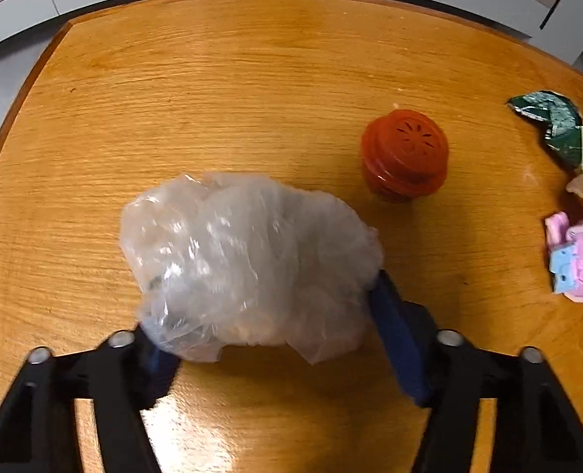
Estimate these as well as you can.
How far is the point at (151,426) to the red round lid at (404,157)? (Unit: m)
It comes to 0.165m.
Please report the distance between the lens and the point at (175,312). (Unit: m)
It's about 0.082m away.
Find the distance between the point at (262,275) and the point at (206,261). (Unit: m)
The distance is about 0.017m.
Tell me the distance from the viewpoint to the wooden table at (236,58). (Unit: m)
The wooden table at (236,58) sits about 0.177m away.
